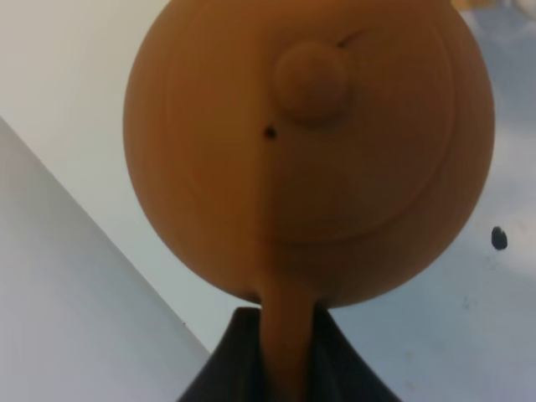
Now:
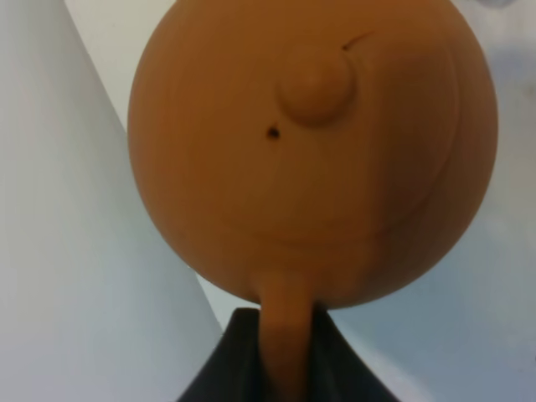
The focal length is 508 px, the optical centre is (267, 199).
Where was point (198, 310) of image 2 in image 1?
[53, 198]
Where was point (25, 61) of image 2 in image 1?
out of view
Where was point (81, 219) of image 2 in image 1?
out of view
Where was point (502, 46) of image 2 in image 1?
out of view
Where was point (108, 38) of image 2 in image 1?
out of view
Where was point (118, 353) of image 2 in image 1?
out of view
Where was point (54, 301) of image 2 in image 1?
out of view
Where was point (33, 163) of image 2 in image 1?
out of view
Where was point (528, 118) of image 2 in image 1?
out of view
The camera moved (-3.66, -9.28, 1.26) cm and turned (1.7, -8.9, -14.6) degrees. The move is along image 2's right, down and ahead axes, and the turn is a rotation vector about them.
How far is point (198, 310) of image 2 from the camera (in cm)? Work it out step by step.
In image 1: (53, 198)
Lens distortion: small
Corrected for the turn = (53, 198) rotated by (-1.7, 8.9, 14.6) degrees = (145, 171)
Parallax in y = 171 - 310 = -139 px
Pixels from centre = 171 - 199 = -28 px
Depth = (focal length × move down - pixels from centre × move ahead) / parallax = (508 × (-9.28) - (-28) × 1.26) / (-139) = (-4714.24 - (-35.28)) / (-139) = -4678.96 / (-139) = 33.7 cm
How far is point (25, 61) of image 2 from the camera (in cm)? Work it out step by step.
In image 1: out of view, so can't triangulate
Estimated depth ≈ 36.8 cm
